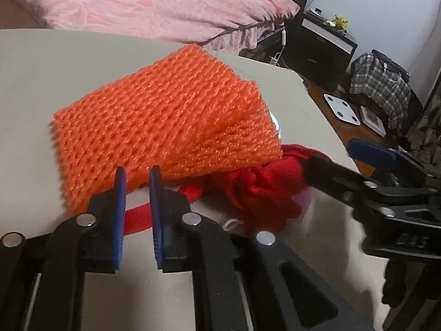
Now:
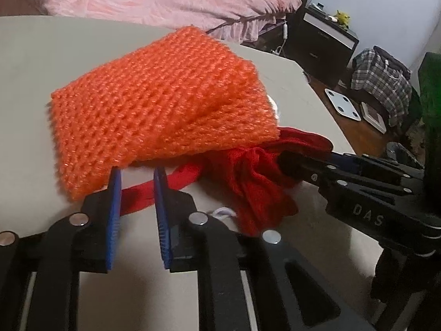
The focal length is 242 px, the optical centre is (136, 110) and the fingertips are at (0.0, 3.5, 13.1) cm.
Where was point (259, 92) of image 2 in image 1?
[262, 112]
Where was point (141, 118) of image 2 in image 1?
[146, 144]
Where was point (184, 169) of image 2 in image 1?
[188, 188]
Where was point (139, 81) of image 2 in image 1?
[143, 105]
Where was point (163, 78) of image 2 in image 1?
[167, 102]
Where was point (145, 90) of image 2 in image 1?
[150, 115]
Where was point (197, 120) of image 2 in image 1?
[201, 143]
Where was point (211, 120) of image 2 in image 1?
[215, 143]
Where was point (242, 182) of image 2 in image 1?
[243, 195]
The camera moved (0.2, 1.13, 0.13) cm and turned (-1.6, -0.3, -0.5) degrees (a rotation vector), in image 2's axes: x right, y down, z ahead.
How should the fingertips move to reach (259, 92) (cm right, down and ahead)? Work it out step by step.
Same point in image 1: (262, 112)
Lens distortion: too large to triangulate
Depth by eye ~ 15.1 cm
Right of the camera ~ 8.4 cm
Down from the camera ~ -1.3 cm
Offset = (right, down, depth) - fingertips = (8.4, -1.3, 15.1) - (0.0, 3.5, 13.1) = (8.4, -4.8, 2.0) cm
Between the fingers? no
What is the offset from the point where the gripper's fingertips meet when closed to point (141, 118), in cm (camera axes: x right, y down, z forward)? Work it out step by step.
Same point in image 1: (146, 144)
Lens distortion: small
Corrected for the turn = (146, 144) rotated by (1.6, 0.3, 0.5) degrees = (147, 137)
Disparity in y = 137 - 118 = 19 px
Pixels from centre = 137 - 110 = 27 px
Depth = (focal length * move down - pixels from centre * move ahead) / disparity = (242 * 1.13 - 27 * 0.13) / 19 = (273.46 - 3.51) / 19 = 269.95 / 19 = 14.2 cm
Right of the camera = (x - centre x) * depth / focal length = (141 - 136) * 14.2 / 242 = 0.3 cm
Down from the camera = (y - centre y) * depth / focal length = (118 - 110) * 14.2 / 242 = 0.5 cm
Offset = (right, down, depth) - fingertips = (0.3, 0.5, 14.2) - (0.0, 3.5, 13.1) = (0.3, -3.0, 1.1) cm
Between the fingers? no
